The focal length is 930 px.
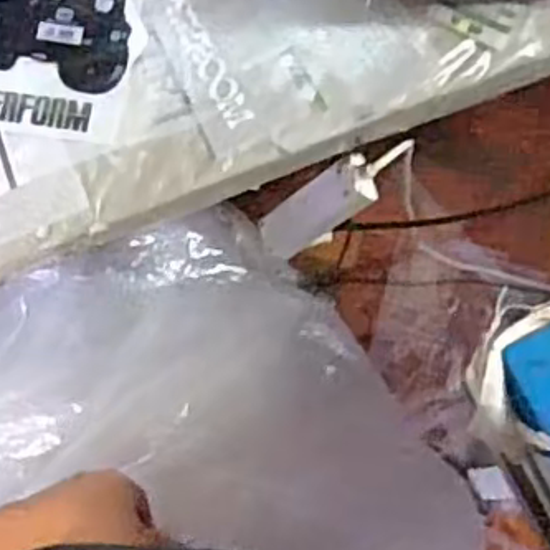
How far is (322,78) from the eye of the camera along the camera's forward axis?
692mm

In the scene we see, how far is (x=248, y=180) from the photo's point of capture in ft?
2.22

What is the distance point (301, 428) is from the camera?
2.771 feet

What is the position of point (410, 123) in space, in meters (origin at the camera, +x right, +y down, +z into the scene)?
(0.102, -0.116, 0.709)

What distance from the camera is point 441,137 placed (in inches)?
57.67

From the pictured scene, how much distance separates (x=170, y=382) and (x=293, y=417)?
0.12 m

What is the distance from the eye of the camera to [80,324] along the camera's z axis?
82.2 centimetres

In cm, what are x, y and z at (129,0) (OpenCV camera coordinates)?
(-11.2, -21.1, 69.5)

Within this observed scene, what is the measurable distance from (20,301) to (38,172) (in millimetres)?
173

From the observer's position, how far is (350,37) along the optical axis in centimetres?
70.5

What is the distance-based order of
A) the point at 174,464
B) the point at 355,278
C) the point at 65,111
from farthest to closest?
the point at 355,278 > the point at 174,464 > the point at 65,111

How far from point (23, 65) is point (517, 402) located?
1.436 feet

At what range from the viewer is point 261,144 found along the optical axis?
677 mm

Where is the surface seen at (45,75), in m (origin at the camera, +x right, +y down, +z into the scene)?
(-0.173, -0.151, 0.679)

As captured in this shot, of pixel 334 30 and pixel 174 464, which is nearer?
pixel 334 30

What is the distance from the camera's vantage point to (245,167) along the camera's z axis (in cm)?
67.3

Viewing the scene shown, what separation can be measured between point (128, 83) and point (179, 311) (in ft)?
0.85

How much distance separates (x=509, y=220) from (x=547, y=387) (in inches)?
42.84

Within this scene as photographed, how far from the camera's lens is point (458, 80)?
0.70 m

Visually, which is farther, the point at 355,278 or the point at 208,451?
the point at 355,278

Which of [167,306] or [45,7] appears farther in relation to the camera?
[167,306]

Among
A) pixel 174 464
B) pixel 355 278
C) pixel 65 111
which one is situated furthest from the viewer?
pixel 355 278

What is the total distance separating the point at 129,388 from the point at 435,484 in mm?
281
